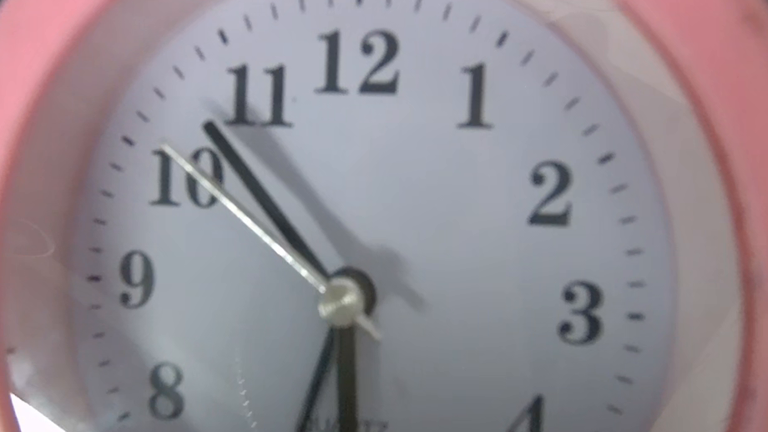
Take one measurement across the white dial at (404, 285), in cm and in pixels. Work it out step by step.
Actual span ≈ 7.1 cm
Edges: (86, 289), (674, 282)
Apparent span = sqrt((674 - 86)^2 + (289 - 282)^2) = 588 px
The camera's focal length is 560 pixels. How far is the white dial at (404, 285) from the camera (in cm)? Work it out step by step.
Depth = focal length * actual span / apparent span = 560 * 7.1 / 588 = 6.8 cm
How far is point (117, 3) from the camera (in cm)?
6.7
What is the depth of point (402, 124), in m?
0.070
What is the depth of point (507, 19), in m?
0.066
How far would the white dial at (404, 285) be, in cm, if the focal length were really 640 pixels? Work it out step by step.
Depth = focal length * actual span / apparent span = 640 * 7.1 / 588 = 7.7 cm
